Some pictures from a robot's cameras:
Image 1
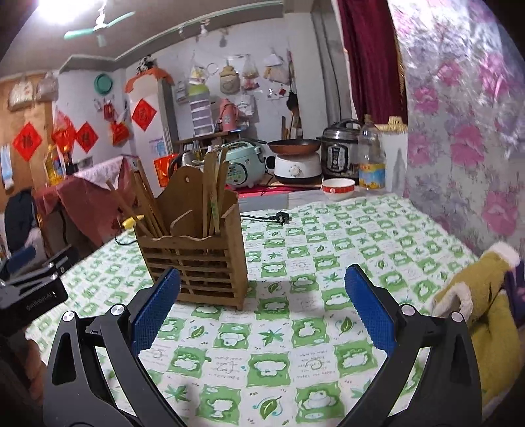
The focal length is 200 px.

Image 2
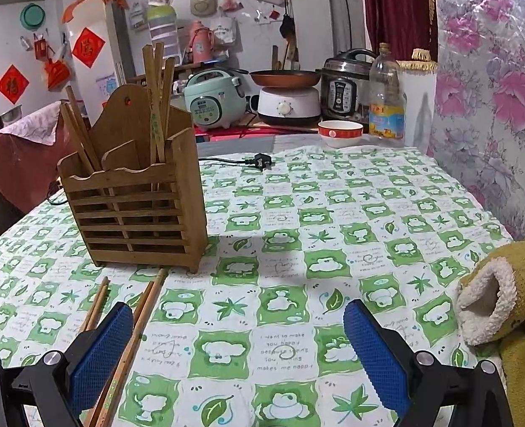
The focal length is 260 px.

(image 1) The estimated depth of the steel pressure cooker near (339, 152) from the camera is 32 in.
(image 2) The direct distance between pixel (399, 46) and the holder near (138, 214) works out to 38 in.
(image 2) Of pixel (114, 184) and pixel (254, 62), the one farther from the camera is pixel (254, 62).
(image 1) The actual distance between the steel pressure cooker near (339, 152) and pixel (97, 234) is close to 74 in.
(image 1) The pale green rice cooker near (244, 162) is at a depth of 35 in.
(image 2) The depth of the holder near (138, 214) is 9 in.
